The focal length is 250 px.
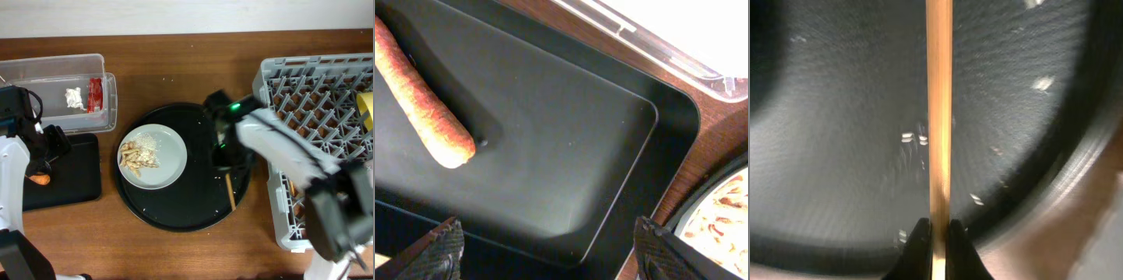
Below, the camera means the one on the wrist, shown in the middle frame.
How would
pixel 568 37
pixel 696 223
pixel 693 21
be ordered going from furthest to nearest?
1. pixel 696 223
2. pixel 693 21
3. pixel 568 37

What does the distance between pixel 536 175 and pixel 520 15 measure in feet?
0.40

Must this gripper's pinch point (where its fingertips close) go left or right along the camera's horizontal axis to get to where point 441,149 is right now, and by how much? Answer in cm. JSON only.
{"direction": "left", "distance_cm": 8.3}

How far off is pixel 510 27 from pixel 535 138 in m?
0.09

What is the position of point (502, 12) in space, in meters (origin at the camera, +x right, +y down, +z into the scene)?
(-0.040, -0.086, 0.169)

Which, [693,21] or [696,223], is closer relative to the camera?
[693,21]

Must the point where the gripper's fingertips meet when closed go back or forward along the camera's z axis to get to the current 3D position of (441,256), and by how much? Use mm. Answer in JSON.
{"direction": "back", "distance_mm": 19}

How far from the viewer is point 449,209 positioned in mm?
211

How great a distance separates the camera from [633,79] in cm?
18.4

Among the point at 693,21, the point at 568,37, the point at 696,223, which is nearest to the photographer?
the point at 568,37

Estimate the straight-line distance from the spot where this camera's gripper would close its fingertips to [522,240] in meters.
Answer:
0.14

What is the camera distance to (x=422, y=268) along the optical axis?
0.07 meters

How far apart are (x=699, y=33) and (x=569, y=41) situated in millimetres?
102

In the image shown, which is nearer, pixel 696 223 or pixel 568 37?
pixel 568 37

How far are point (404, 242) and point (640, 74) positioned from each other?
214mm

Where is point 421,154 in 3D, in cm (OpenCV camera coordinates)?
(-11.3, 1.2, 19.8)

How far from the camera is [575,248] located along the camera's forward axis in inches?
9.11

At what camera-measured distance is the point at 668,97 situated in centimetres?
18.3

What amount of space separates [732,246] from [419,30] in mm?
319

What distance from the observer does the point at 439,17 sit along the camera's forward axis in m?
0.18

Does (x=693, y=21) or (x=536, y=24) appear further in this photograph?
(x=693, y=21)

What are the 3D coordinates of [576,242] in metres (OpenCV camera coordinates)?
(0.014, 0.094, 0.230)

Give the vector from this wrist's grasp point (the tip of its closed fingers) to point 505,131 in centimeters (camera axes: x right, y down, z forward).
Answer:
(-4.1, -4.1, 10.7)

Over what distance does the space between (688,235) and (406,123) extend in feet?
0.82

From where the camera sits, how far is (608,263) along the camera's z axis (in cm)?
20.5

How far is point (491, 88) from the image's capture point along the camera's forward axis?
194 millimetres

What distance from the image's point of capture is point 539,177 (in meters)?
0.21
